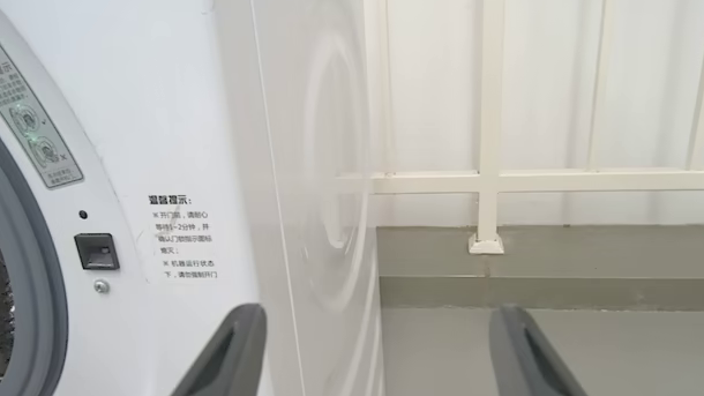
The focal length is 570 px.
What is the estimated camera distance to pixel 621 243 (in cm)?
126.3

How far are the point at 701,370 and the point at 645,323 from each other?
0.16 m

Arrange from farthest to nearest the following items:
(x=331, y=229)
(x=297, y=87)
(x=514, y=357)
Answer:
1. (x=331, y=229)
2. (x=297, y=87)
3. (x=514, y=357)

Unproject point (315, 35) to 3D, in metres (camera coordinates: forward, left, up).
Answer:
(0.433, 0.027, 0.117)

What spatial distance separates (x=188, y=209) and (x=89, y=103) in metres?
0.07

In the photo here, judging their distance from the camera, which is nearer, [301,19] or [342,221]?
[301,19]

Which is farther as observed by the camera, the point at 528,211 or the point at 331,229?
the point at 528,211

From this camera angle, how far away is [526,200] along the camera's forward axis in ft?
4.45

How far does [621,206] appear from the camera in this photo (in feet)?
4.34

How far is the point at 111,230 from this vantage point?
1.055 feet

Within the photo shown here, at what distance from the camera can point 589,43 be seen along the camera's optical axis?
1.20 meters

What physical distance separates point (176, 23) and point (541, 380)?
0.767 ft

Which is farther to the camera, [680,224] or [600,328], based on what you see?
[680,224]

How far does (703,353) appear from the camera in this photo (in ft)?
3.17

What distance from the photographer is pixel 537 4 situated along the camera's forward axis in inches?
46.99

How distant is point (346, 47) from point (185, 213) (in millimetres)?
317

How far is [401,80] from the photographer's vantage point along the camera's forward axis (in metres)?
1.29

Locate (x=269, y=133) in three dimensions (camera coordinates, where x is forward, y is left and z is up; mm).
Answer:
(326, 47, 35)

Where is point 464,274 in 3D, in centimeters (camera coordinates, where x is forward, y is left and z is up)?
(117.2, -23.5, -16.1)

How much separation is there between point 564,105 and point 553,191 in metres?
0.18

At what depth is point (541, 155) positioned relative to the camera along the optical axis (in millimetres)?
1276

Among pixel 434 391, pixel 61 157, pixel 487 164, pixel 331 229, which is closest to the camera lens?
pixel 61 157

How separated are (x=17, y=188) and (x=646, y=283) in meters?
1.11
